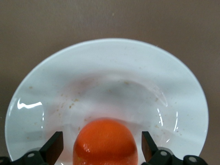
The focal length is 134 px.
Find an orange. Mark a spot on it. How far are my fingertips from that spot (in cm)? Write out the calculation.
Where the fingertips would meet: at (102, 134), depth ≈ 16.4 cm
Orange: at (104, 141), depth ≈ 13.0 cm
Ahead = object depth - fingertip depth = 13.0 - 16.4 = -3.4 cm
Right of the fingertips ≈ 0.4 cm
Down from the fingertips ≈ -0.5 cm
Total distance = sqrt(ahead^2 + right^2 + down^2) = sqrt((-3.4)^2 + 0.4^2 + (-0.5)^2) = 3.5 cm
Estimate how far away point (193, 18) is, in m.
0.149
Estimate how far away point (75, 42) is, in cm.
14.6
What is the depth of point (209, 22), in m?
0.152
